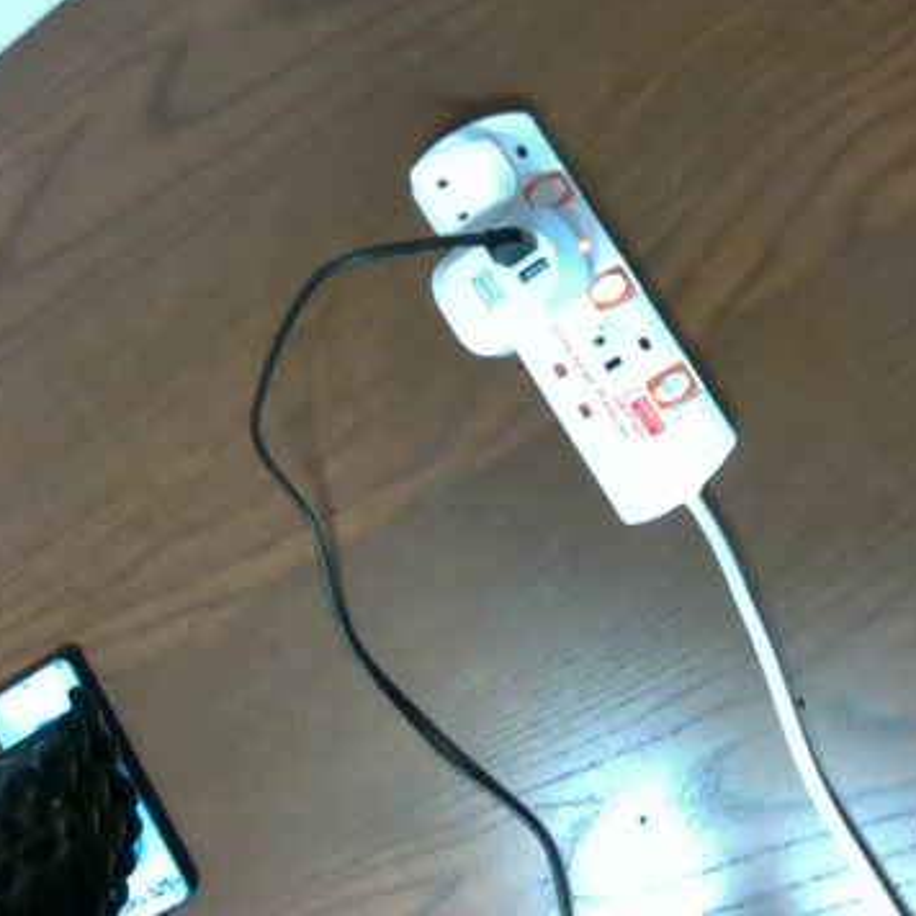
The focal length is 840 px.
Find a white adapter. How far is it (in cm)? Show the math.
Position in the image: (544, 299)
Endpoints: (440, 142), (678, 506)
Span in the image = sqrt((678 - 440)^2 + (506 - 142)^2) = 435 px
Actual span: about 20.3 cm
Depth = focal length * actual span / span in the image = 840 * 20.3 / 435 = 39.2 cm
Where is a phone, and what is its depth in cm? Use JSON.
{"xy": [29, 701], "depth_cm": 48.4}
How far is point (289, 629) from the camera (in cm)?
45.6
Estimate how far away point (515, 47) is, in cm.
41.5
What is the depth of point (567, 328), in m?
0.390
